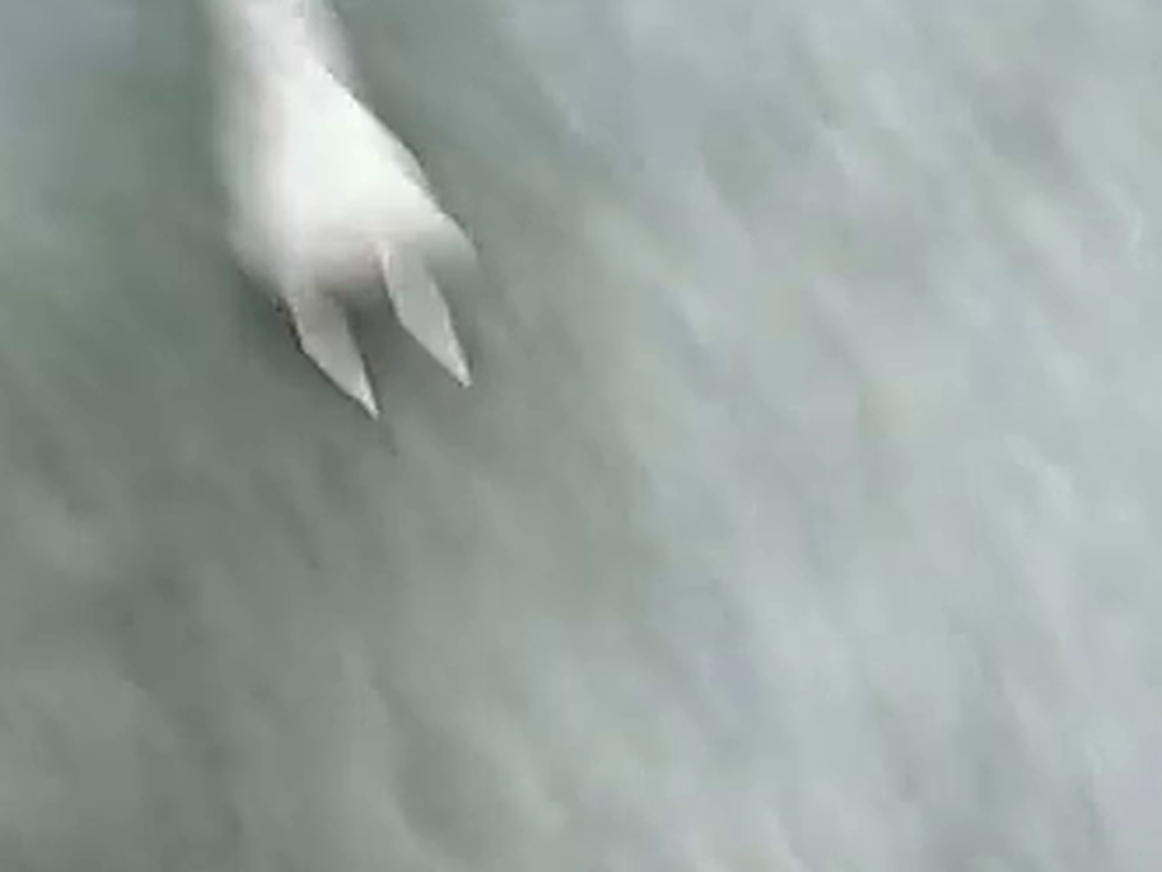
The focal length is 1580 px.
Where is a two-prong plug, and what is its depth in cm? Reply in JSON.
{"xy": [323, 183], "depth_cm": 22.1}
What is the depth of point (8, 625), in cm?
20.1
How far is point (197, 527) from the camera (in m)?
0.209
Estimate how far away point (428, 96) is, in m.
0.227
